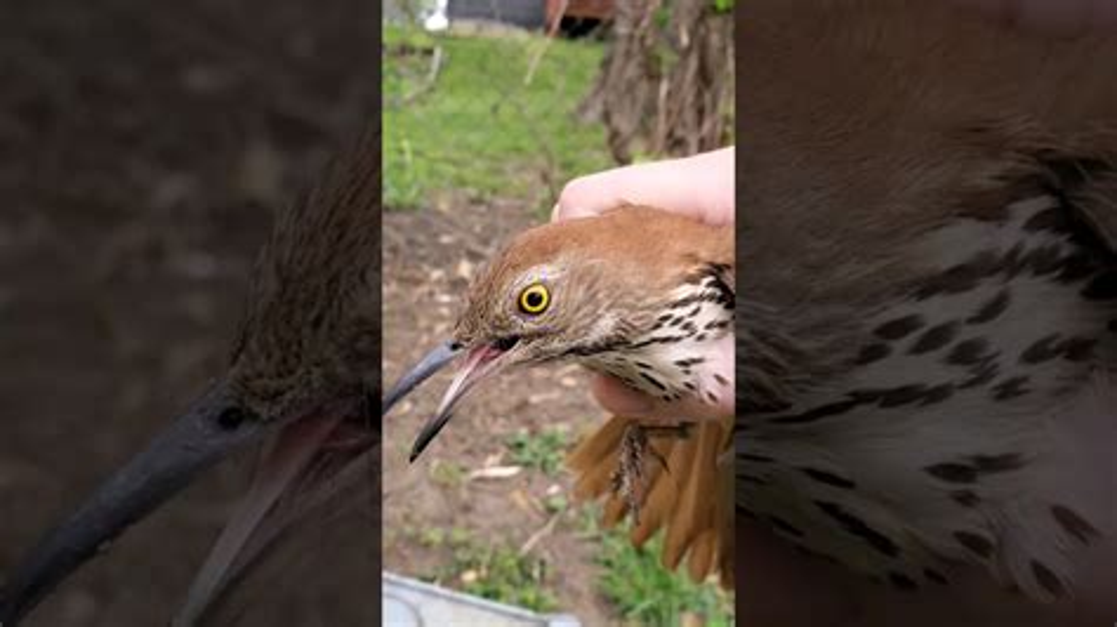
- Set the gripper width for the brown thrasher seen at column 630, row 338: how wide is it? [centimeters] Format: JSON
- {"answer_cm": 8.5}
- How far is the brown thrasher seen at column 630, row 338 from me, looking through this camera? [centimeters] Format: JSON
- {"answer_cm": 45.6}
